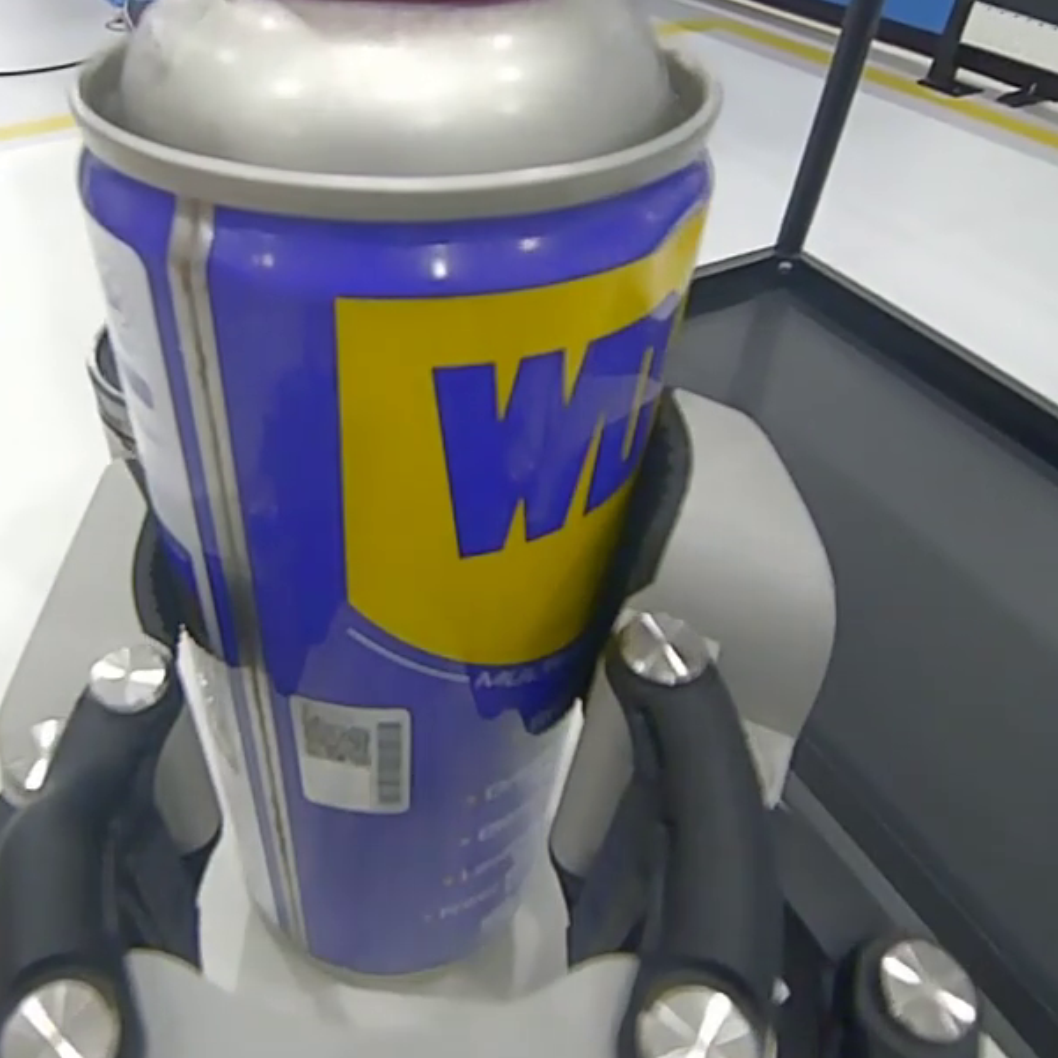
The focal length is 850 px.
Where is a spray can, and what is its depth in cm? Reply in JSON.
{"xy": [398, 175], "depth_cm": 6.5}
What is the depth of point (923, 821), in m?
0.385
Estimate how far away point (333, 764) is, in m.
0.104
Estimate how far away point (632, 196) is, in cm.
7.0
